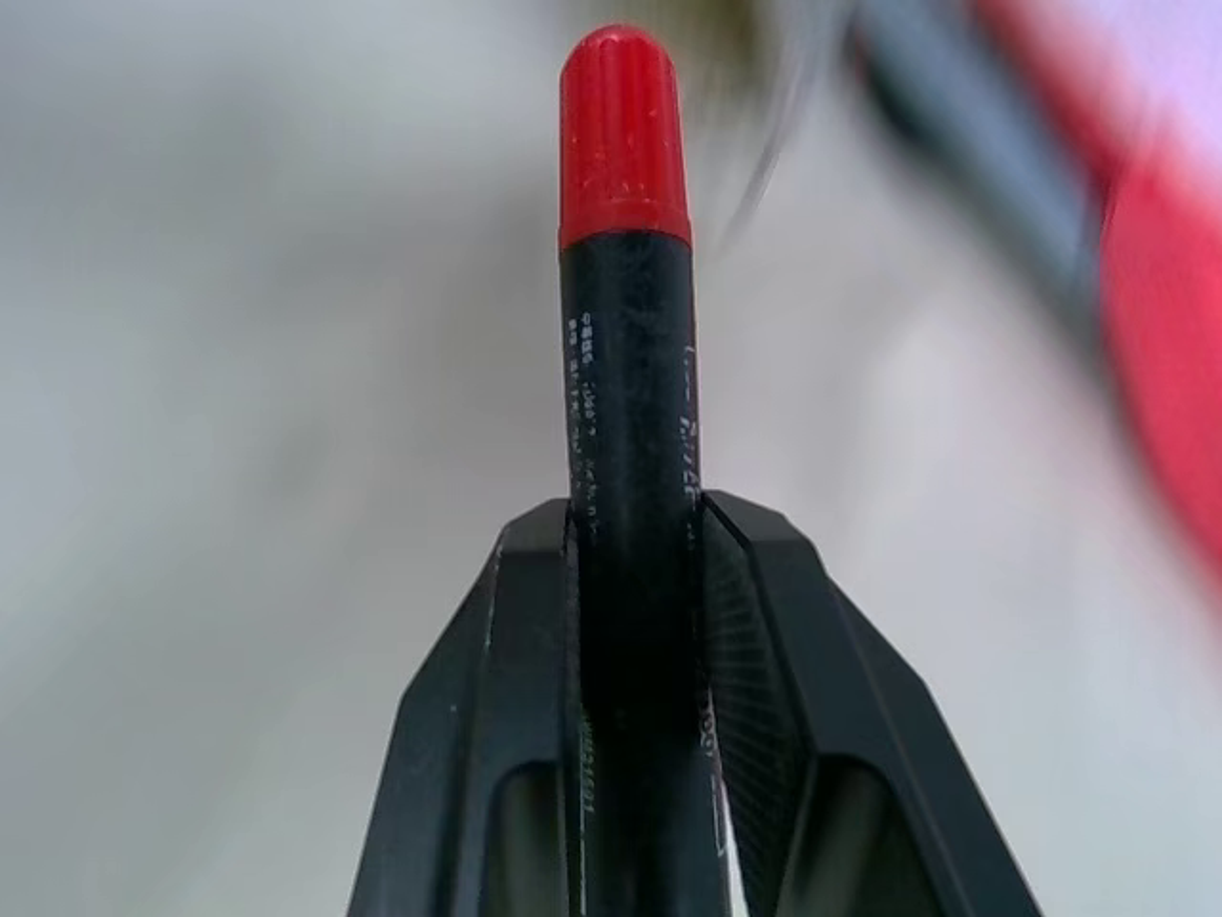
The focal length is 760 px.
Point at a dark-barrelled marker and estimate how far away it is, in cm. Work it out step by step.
Location: (646, 812)
Edges: (571, 476), (698, 469)
Apparent span = sqrt((698 - 571)^2 + (476 - 469)^2) = 127 px
Real span ≈ 1.5 cm
Depth = focal length * real span / apparent span = 760 * 1.5 / 127 = 9.0 cm
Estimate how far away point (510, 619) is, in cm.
6.8
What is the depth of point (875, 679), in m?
0.06
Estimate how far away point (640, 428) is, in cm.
8.9
